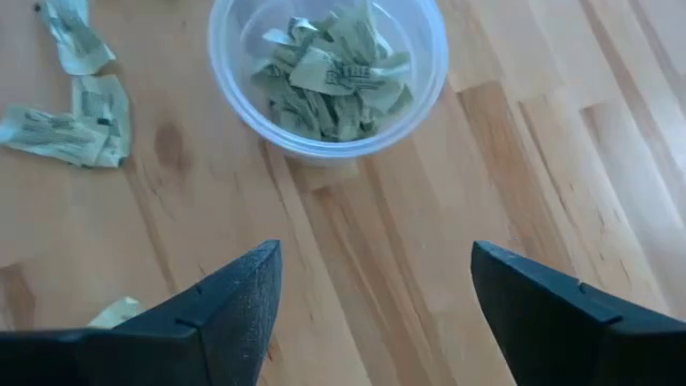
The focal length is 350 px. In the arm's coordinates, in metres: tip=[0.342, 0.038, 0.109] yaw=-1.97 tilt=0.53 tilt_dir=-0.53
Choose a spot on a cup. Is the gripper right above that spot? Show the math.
Cup: pixel (323, 64)
Where the gripper would land: (350, 254)
Offset right in the image ≈ -0.020 m
Offset up in the image ≈ 0.094 m
Image right, in the arm's axes = (cos(yaw), sin(yaw)) = (cos(-1.97), sin(-1.97)) = (-0.389, -0.921)
Image up, in the arm's axes = (-sin(yaw), cos(yaw)) = (0.921, -0.389)
Move = offset right × image right + offset up × image up = -0.020 × (-0.389, -0.921) + 0.094 × (0.921, -0.389) = (0.094, -0.018) m
Goal = tip + move = (0.342, 0.038) + (0.094, -0.018) = (0.436, 0.020) m
Length of the move = √(0.094² + (-0.018)²) = 0.096 m
Lined up (within 0.02 m)? 0.096 ≥ 0.02, so no
